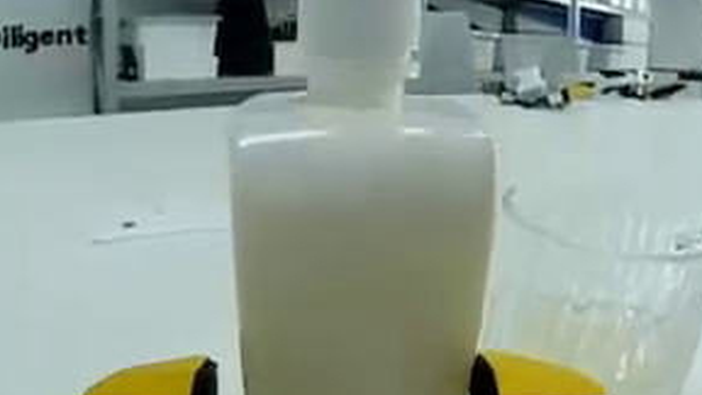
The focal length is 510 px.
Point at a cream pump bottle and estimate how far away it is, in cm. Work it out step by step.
Position in the image: (361, 184)
Endpoints: (233, 184), (494, 173)
Size in the image = sqrt((494 - 233)^2 + (184 - 173)^2) = 261 px
Actual size: about 5.4 cm
Distance from the camera = focal length * actual size / size in the image = 510 * 5.4 / 261 = 10.6 cm
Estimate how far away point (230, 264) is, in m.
0.31
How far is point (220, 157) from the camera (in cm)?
58.0
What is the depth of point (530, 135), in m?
0.76
